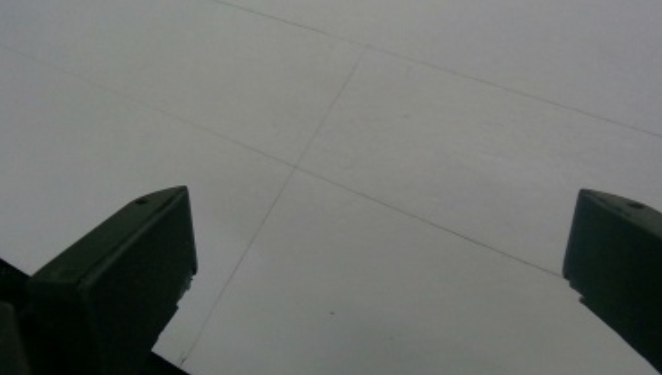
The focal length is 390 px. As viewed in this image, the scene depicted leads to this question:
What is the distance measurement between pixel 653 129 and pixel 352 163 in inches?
6.25

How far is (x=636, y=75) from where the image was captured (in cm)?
21.1

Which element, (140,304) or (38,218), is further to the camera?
(38,218)

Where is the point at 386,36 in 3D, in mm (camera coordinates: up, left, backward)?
(94, -35, -240)

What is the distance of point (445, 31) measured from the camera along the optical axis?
23.7 centimetres

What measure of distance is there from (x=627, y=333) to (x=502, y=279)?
0.100 m

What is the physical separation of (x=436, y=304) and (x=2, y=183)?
246mm

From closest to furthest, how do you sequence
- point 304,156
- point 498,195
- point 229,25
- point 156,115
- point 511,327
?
point 511,327, point 498,195, point 304,156, point 156,115, point 229,25

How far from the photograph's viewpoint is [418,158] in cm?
20.3

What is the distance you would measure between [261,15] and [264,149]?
104 mm

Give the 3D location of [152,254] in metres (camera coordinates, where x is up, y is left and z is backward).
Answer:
(-0.013, 0.034, -0.076)

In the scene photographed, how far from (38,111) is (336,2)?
20.1 centimetres

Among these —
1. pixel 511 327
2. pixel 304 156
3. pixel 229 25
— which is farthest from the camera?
pixel 229 25

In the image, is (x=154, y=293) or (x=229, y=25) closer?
(x=154, y=293)

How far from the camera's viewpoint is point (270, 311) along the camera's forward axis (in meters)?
0.180

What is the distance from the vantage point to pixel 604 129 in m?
0.199

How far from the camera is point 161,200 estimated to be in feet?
0.276

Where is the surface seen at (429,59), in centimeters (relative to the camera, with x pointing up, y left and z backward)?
(7.6, -5.9, -22.9)

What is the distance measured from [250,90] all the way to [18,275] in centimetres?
15.7

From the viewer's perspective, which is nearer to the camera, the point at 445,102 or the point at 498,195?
the point at 498,195

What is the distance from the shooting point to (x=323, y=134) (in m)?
0.215

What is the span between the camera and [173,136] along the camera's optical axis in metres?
0.225

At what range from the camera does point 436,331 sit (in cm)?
16.8
